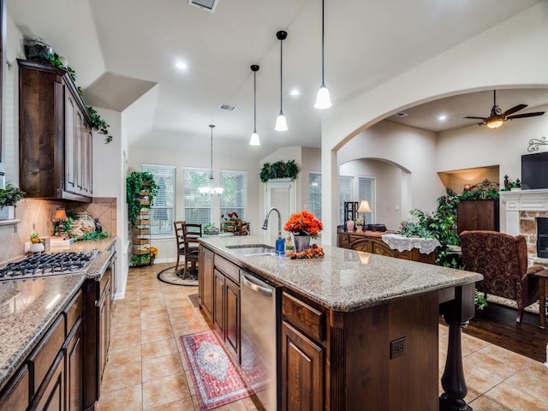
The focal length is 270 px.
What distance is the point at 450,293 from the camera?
1571mm

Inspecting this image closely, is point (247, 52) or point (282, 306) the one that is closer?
point (282, 306)

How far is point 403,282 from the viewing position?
1429 mm

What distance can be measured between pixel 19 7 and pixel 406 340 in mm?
3502

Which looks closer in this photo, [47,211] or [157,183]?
[47,211]

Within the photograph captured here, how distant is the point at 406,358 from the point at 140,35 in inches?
137

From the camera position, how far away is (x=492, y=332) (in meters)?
2.98

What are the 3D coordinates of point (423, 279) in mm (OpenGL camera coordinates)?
(823, -408, -1490)

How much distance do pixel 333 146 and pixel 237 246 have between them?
2.67 meters

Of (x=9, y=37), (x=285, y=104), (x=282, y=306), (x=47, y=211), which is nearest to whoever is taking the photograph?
(x=282, y=306)

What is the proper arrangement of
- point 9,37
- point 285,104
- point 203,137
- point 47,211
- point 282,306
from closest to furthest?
point 282,306, point 9,37, point 47,211, point 285,104, point 203,137

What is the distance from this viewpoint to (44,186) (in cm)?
221

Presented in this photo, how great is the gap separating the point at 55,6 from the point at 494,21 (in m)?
3.88

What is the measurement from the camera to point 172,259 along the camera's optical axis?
6.79m

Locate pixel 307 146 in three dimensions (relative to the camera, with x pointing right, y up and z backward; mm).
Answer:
(873, 1514, -6984)

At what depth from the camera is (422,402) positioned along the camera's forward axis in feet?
4.66

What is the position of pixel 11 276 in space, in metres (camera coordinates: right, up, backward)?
(-1.52, -0.41, -1.57)

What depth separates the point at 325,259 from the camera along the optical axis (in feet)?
6.93

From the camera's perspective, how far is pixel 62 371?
4.20ft

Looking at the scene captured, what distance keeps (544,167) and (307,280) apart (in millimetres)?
6600

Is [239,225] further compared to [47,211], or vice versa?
[239,225]

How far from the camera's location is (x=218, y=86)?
12.8ft

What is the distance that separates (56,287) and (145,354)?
1.48m
